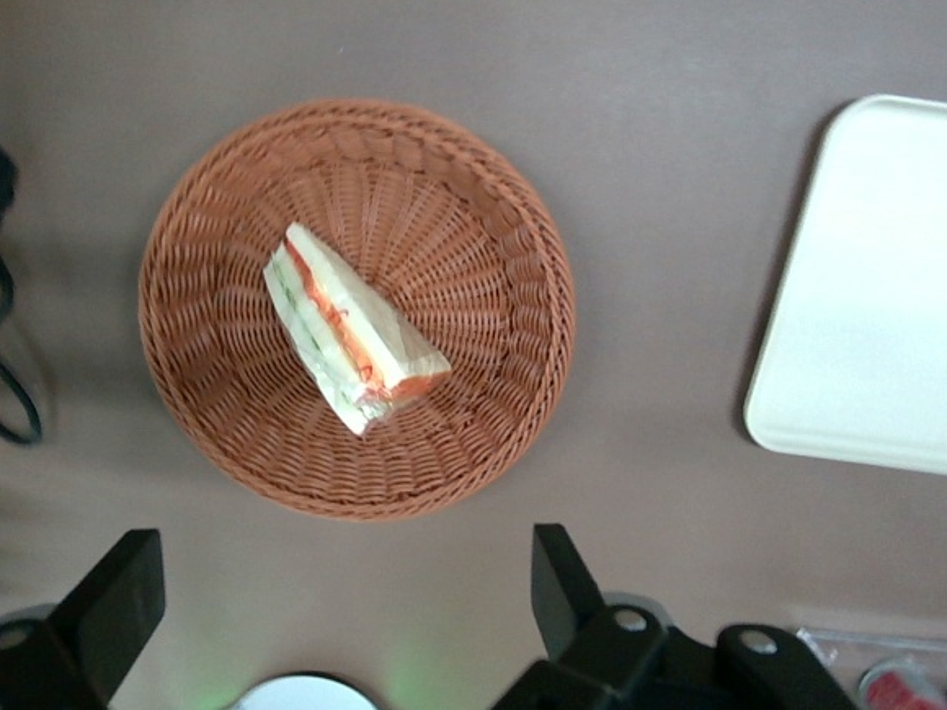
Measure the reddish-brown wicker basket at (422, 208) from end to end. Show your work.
Actual size ≈ 28.7 cm
Edge pixels: (141, 310), (573, 310)
Size in the image = 573 − 141 = 432 px
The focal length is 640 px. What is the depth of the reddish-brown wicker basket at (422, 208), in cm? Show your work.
Depth = focal length × actual size / size in the image = 640 × 28.7 / 432 = 42.5 cm
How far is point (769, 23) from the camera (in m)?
0.418
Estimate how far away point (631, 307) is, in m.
0.474
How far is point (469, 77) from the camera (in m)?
0.430
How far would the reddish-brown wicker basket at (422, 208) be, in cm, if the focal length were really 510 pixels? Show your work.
Depth = focal length × actual size / size in the image = 510 × 28.7 / 432 = 33.9 cm
